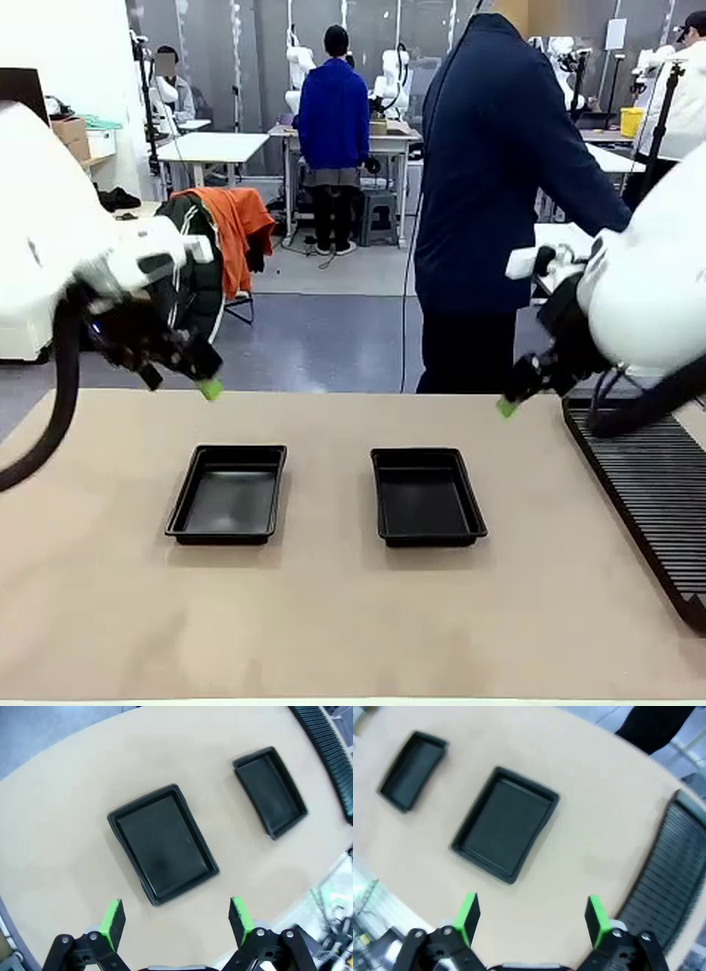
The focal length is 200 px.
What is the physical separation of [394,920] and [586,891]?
609mm

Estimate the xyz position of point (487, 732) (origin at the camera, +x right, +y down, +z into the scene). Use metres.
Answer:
(-0.096, -0.258, 0.403)

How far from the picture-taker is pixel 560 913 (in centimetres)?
36.1

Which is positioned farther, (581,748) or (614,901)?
(581,748)

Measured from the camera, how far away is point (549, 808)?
367 millimetres

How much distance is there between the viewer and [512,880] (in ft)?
1.12

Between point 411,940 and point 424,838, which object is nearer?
point 411,940

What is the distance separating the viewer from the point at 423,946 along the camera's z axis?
0.08 m

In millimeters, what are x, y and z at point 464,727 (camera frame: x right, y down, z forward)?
(-156, -283, 408)

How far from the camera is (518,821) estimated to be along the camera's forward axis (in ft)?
1.25

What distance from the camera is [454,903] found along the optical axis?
37.4 centimetres

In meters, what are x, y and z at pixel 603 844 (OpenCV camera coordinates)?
(0.144, 0.002, 0.368)

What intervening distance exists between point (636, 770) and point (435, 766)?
44.7 centimetres

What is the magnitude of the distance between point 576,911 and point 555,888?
0.06 metres

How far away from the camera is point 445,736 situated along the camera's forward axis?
40.9cm

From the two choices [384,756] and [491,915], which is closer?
[491,915]

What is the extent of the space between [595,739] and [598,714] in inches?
52.35

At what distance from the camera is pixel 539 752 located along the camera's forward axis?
15.40 inches

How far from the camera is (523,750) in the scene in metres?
0.39

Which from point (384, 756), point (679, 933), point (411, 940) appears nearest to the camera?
point (411, 940)

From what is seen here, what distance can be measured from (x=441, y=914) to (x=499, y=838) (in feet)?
0.68

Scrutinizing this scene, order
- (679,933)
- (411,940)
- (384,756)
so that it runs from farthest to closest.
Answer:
(384,756) > (679,933) > (411,940)

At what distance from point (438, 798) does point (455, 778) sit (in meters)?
0.06
